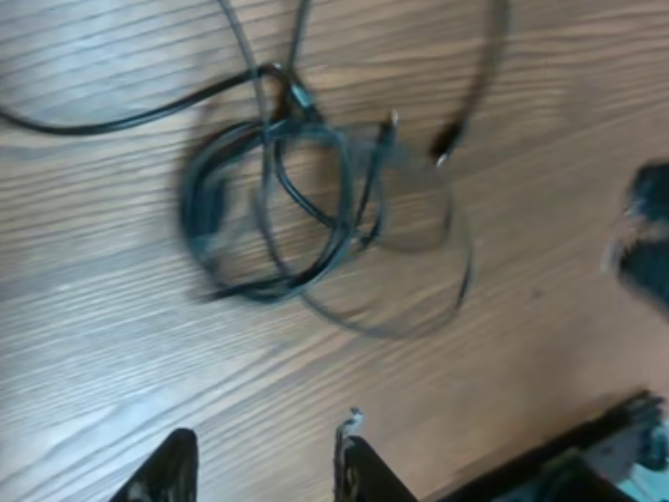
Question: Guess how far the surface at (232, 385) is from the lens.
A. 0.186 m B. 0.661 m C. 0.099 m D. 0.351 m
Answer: D

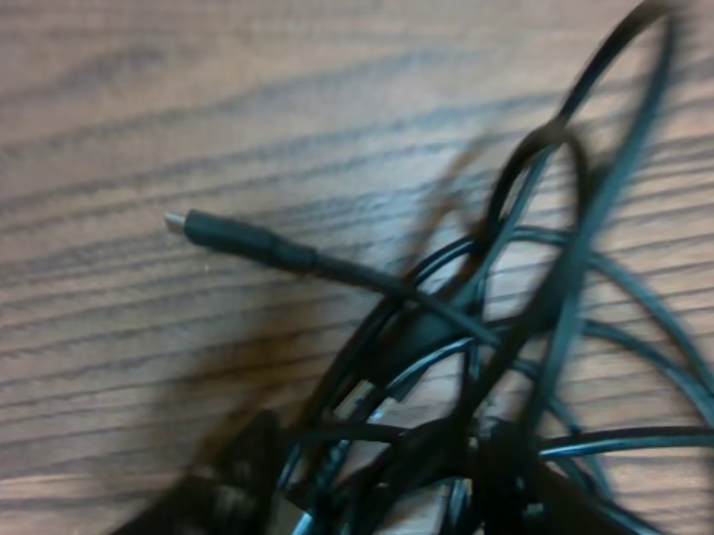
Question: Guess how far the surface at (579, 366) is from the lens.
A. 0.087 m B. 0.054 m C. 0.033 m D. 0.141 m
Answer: D

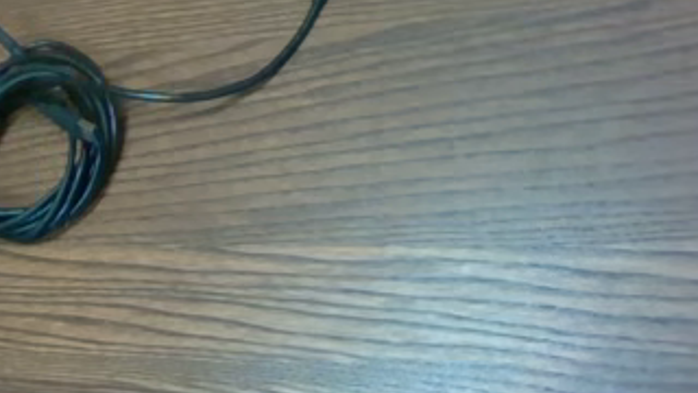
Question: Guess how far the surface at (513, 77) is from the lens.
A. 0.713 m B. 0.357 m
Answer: B

